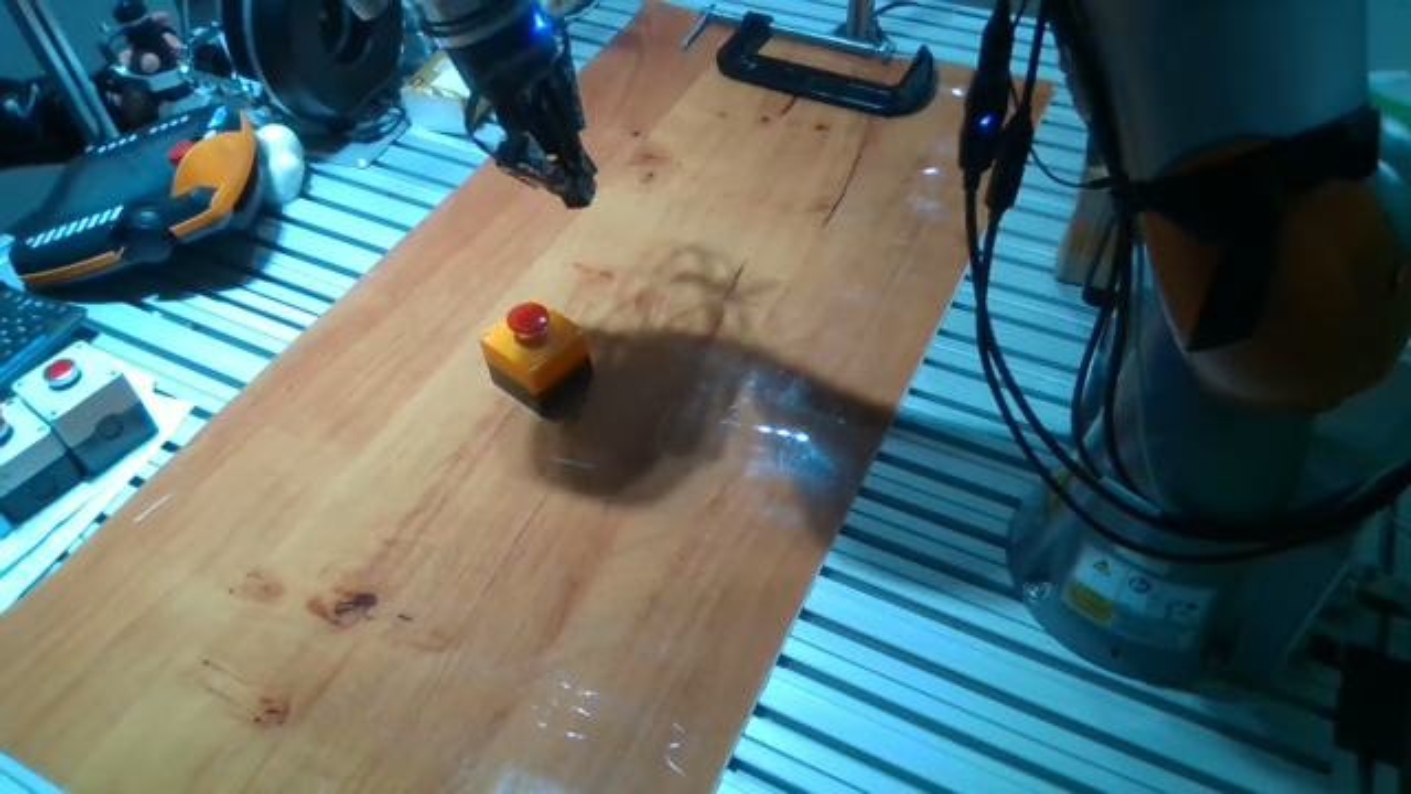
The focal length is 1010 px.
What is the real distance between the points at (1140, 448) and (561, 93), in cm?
49.8
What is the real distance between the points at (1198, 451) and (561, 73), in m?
0.550
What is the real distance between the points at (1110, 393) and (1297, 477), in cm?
12.4
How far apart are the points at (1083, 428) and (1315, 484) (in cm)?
14.5
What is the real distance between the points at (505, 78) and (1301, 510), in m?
0.615
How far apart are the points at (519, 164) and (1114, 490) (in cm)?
48.3
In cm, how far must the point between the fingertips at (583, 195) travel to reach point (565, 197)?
2.5
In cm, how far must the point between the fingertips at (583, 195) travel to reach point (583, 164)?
2.9
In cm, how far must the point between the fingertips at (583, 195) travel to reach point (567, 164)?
4.9
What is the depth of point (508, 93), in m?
0.737
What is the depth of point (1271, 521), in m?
0.653
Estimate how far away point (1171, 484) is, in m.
0.660
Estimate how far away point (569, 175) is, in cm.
82.2
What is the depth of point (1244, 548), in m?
0.664
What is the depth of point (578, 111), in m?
0.827
